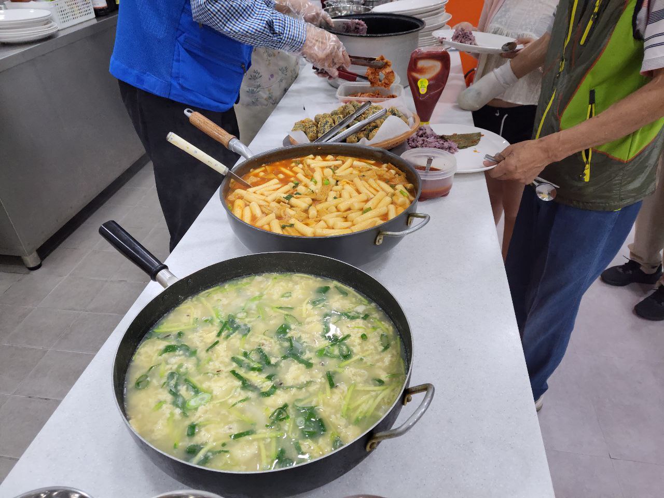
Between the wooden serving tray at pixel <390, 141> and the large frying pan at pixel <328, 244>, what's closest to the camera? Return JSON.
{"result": "large frying pan"}
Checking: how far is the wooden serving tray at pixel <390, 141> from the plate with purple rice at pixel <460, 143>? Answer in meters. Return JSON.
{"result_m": 0.23}
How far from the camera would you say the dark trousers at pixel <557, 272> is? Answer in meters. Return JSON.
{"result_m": 1.51}
